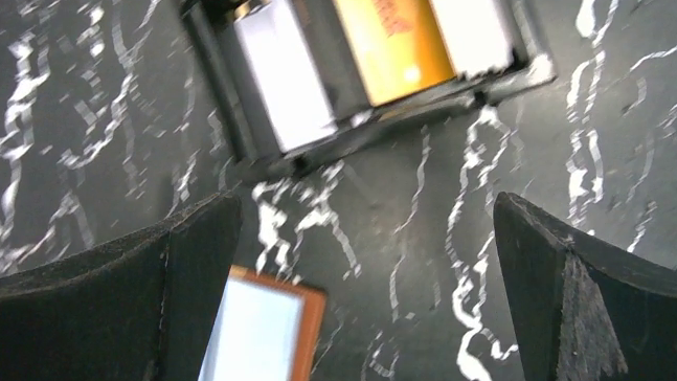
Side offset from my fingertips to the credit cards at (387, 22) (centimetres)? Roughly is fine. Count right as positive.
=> 1
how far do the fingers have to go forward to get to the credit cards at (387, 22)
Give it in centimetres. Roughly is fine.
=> 14
